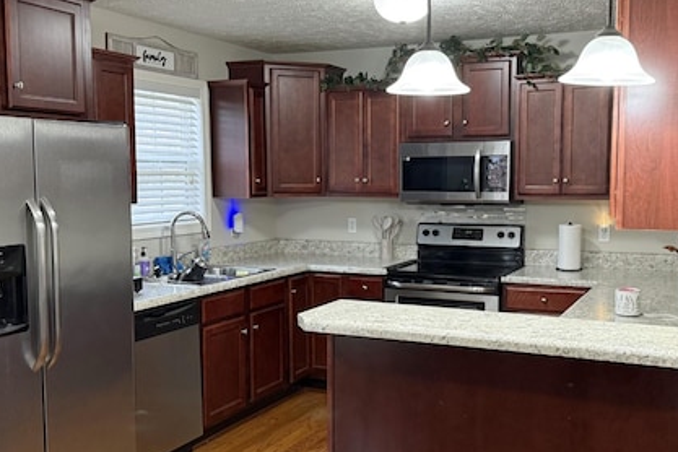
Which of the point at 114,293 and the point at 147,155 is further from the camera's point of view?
the point at 147,155

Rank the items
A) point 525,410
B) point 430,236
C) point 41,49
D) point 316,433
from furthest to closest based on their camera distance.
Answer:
point 430,236, point 316,433, point 41,49, point 525,410

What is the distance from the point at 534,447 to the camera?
1.74 metres

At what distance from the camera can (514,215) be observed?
453 centimetres

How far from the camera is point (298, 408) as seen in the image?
438 centimetres

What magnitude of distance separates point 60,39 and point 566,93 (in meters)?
2.80

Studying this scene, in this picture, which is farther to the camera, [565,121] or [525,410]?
[565,121]

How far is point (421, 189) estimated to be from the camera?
14.6 feet

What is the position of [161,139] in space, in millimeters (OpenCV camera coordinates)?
(-1122, -555, 4292)

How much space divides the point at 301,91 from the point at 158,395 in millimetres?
2317

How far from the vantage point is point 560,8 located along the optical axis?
3.60 m

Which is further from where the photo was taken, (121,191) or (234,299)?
(234,299)

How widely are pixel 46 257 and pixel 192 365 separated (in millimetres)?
1286

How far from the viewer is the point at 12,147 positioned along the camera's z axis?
2498 mm

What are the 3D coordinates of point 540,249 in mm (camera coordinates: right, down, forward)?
(1383, 161, 4472)

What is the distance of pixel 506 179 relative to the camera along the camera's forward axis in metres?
4.18

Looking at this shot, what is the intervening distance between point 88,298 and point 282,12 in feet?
6.40

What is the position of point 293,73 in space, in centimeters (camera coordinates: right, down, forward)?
(-32, -108, 471)

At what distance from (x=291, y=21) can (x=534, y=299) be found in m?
2.24

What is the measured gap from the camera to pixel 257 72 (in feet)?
15.2

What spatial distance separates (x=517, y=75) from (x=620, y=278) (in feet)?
4.64

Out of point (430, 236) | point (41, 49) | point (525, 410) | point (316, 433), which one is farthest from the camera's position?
point (430, 236)

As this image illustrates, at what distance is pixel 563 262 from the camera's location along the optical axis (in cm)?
420
